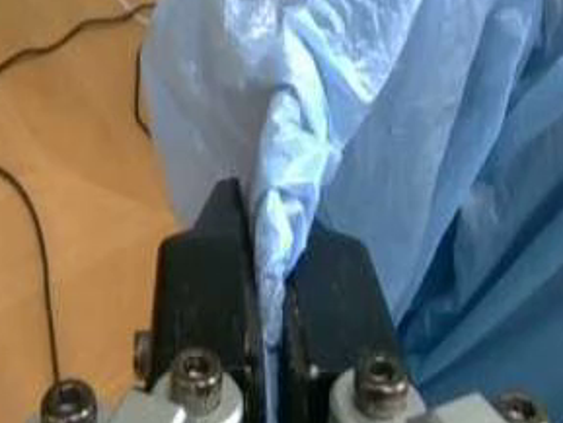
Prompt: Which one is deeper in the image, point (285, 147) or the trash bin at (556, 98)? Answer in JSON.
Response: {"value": "trash bin at (556, 98)"}

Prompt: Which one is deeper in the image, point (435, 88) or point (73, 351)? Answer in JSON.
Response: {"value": "point (73, 351)"}

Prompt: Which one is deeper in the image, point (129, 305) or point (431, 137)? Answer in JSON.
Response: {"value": "point (129, 305)"}

